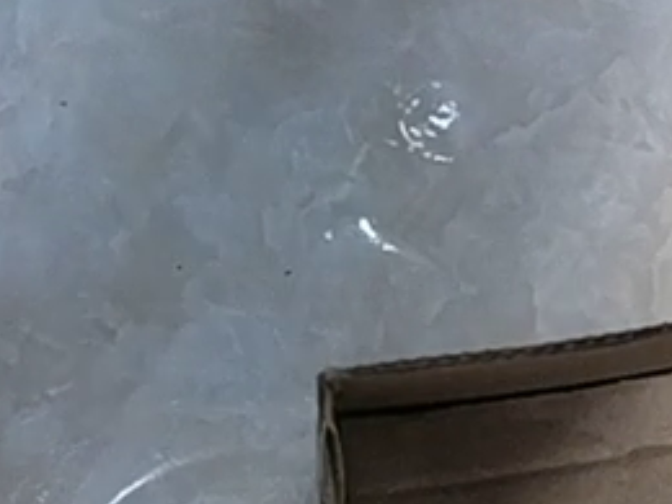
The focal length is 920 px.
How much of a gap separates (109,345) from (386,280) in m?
0.078

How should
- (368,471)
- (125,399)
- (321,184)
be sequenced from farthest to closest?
1. (321,184)
2. (125,399)
3. (368,471)

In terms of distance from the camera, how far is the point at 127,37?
27.6 centimetres

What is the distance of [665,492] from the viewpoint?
0.134m

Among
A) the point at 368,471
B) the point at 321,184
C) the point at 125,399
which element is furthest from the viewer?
the point at 321,184

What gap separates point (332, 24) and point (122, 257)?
9.8 centimetres

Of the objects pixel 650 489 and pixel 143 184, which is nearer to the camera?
pixel 650 489

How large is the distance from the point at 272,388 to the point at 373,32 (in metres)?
0.115

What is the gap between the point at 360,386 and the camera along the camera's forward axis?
12.5 cm

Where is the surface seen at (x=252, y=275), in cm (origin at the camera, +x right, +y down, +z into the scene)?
(-2.3, 0.7, 25.4)

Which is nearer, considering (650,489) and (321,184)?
(650,489)

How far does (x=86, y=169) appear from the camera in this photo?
0.262 meters

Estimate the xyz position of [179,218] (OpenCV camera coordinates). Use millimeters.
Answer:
(-44, -9, 258)

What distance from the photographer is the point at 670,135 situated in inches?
10.76

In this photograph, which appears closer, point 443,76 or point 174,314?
point 174,314

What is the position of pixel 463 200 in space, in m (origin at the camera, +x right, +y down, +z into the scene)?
(0.037, -0.015, 0.264)

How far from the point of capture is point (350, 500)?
0.132 meters

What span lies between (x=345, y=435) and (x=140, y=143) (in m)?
0.155

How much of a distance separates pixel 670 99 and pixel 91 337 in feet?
0.627

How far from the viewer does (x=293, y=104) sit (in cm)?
27.1

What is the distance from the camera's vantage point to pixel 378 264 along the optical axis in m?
0.257

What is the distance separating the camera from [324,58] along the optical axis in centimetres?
27.6

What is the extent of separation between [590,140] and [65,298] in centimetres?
16.2
